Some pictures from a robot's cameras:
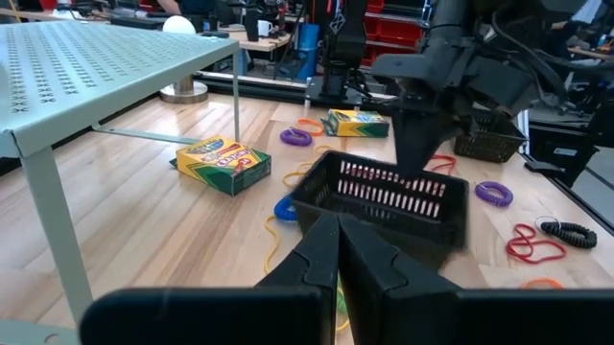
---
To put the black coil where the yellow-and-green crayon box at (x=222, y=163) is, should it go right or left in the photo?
Left
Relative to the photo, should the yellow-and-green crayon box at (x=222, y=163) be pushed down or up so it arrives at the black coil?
Down
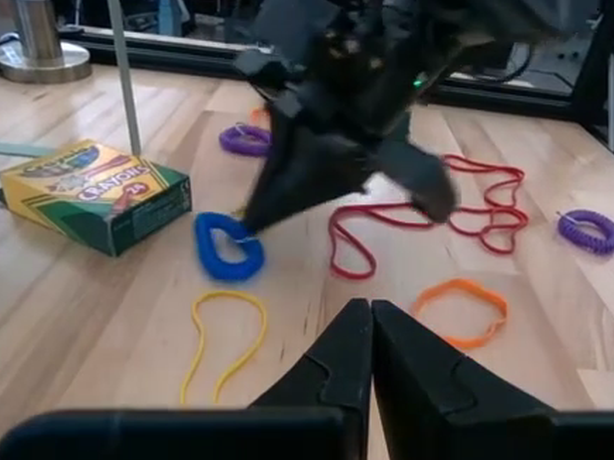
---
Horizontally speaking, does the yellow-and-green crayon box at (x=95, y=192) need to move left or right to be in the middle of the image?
Right
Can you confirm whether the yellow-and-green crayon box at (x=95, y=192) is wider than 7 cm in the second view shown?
Yes
